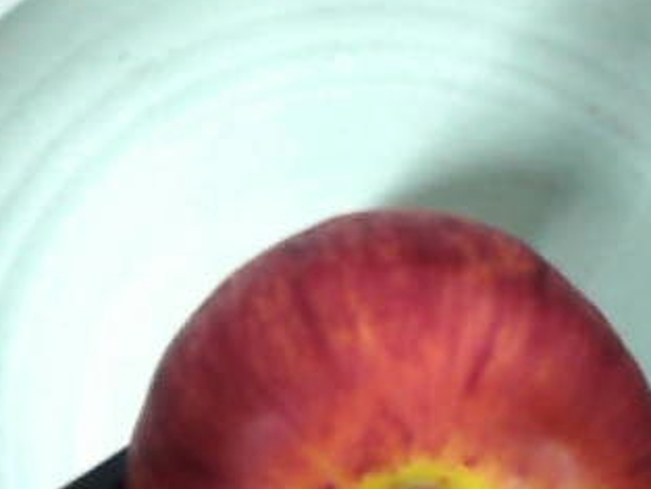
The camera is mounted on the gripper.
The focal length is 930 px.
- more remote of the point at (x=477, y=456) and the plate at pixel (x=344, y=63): plate at pixel (x=344, y=63)
